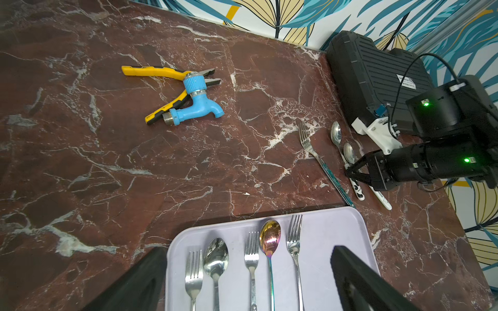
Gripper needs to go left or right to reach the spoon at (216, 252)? left
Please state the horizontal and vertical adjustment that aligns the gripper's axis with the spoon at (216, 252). left 1.8 inches; down 5.5 inches
